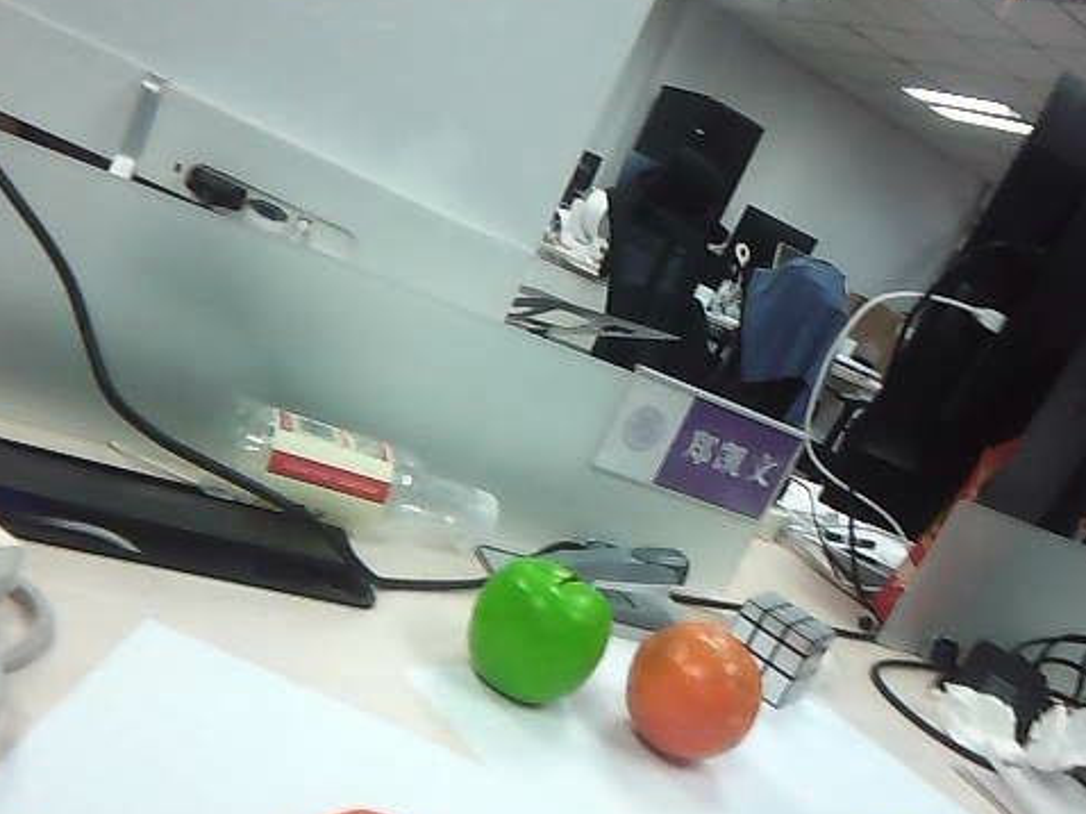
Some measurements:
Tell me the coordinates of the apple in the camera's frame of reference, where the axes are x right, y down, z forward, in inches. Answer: -0.1, 4.1, 22.0
